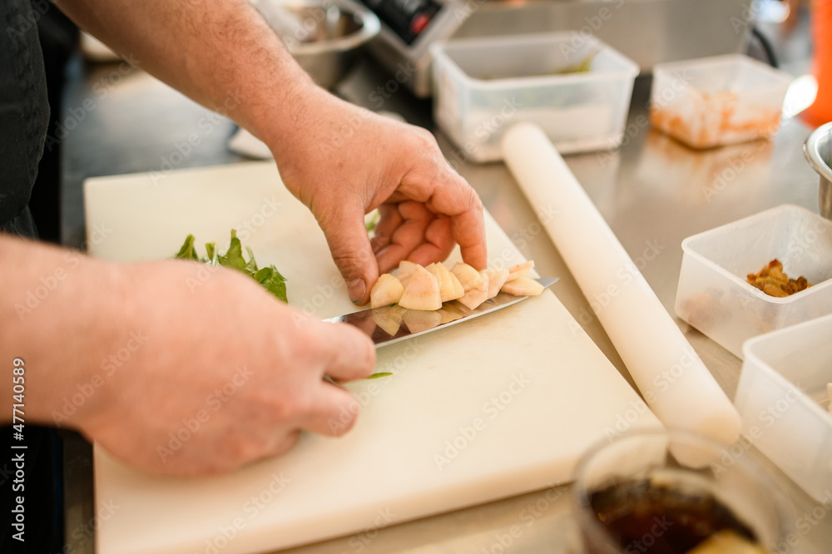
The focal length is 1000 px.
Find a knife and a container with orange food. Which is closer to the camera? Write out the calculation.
Knife: at (422, 320), depth ≈ 69.3 cm
Container with orange food: at (718, 99), depth ≈ 94.7 cm
Depths: 69.3 < 94.7
Closer: knife
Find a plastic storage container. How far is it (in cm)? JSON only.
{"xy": [531, 91], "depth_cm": 95.1}
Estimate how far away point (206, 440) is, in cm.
55.7
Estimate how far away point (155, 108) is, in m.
1.115
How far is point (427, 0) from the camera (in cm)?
105.0
